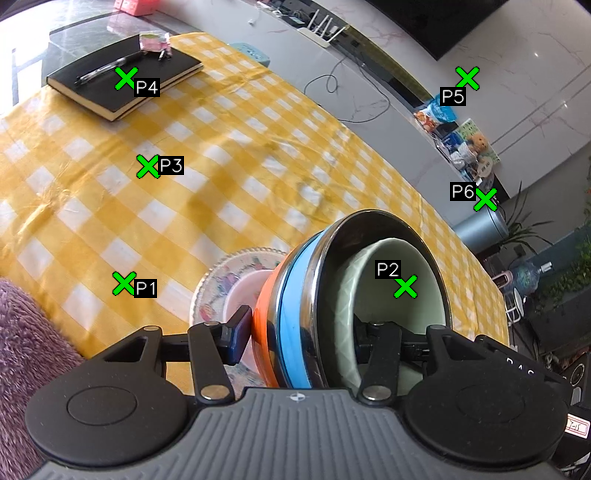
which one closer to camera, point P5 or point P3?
Point P3
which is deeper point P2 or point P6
Point P6
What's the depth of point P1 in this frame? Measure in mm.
197 mm
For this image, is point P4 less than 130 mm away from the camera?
No
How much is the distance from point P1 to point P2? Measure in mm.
218 mm
